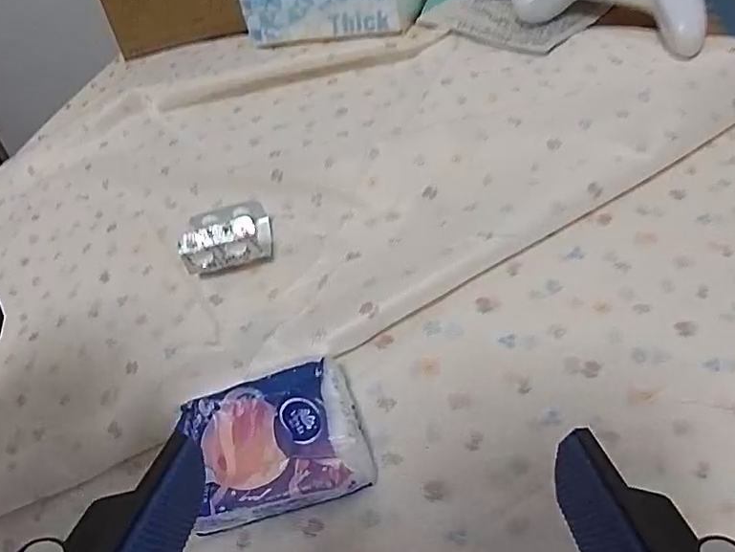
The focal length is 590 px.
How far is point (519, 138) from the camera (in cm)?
30.6
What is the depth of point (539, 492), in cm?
19.7
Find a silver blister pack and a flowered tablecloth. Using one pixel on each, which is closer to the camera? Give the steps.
Silver blister pack: pixel (228, 239), depth ≈ 28.3 cm
Flowered tablecloth: pixel (663, 297), depth ≈ 24.0 cm
Comparison: 24.0 < 28.3
Answer: flowered tablecloth
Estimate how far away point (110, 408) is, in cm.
25.6
